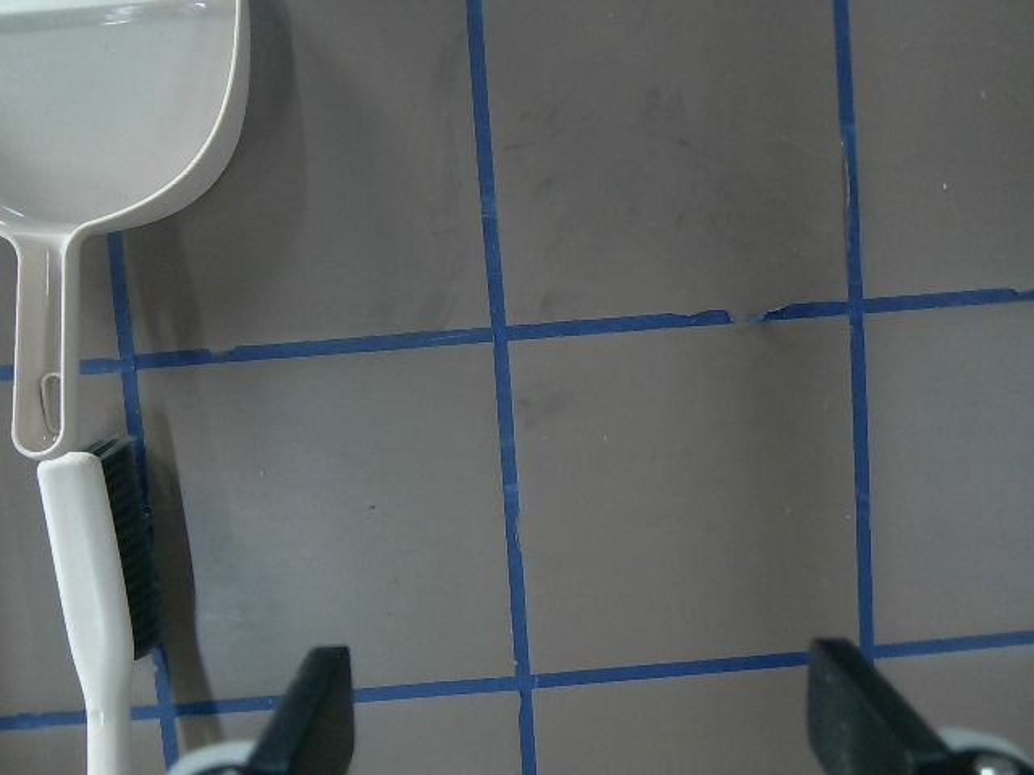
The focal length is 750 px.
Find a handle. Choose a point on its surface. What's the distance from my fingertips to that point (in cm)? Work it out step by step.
Where the fingertips would meet: at (577, 662), depth ≈ 16.0 cm
Handle: at (49, 257), depth ≈ 43.4 cm
Forward = object depth - fingertip depth = 43.4 - 16.0 = 27.4 cm
Right of the fingertips ≈ -28.9 cm
Down from the fingertips ≈ -13.3 cm
Total distance = √(forward² + right² + down²) = √(27.4² + (-28.9)² + (-13.3)²) = 42.0 cm
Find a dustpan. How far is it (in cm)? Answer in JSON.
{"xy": [123, 96], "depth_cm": 47.3}
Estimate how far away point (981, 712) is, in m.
0.523
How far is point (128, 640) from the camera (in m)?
0.452
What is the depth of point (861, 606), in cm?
51.5
